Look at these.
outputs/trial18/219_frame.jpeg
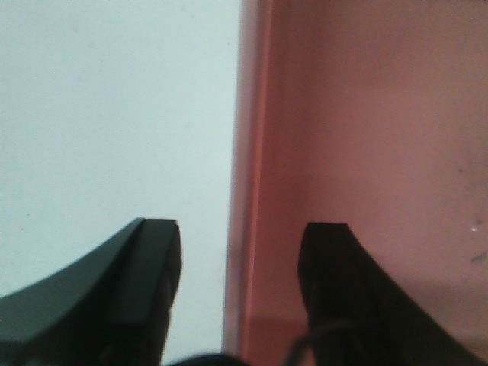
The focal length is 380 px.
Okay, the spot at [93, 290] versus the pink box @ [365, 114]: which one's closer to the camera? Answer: the spot at [93, 290]
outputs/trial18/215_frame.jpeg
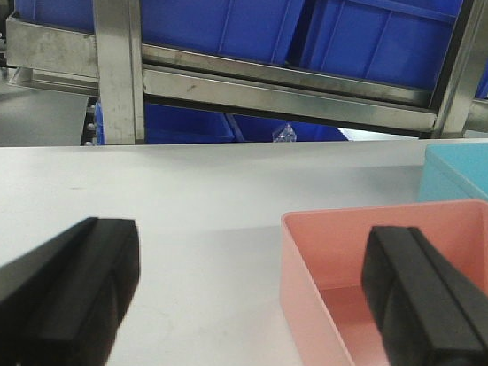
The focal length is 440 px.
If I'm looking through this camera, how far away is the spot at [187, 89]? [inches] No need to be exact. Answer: roughly 28 inches
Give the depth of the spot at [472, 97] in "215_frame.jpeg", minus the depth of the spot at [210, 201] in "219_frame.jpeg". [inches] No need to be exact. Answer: 23 inches
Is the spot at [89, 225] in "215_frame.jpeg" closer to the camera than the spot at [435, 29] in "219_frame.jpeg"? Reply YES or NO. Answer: YES
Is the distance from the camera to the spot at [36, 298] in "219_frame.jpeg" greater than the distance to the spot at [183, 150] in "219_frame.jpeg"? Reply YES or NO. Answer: NO
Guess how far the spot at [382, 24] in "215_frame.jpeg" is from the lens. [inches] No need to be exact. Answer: roughly 31 inches
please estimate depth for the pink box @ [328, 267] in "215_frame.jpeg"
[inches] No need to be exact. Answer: roughly 18 inches
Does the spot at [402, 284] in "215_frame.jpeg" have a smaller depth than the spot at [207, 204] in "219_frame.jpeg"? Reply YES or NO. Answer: YES
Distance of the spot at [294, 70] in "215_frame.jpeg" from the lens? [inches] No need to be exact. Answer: roughly 30 inches
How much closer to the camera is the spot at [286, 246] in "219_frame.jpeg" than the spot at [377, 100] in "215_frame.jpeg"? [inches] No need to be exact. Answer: 24 inches
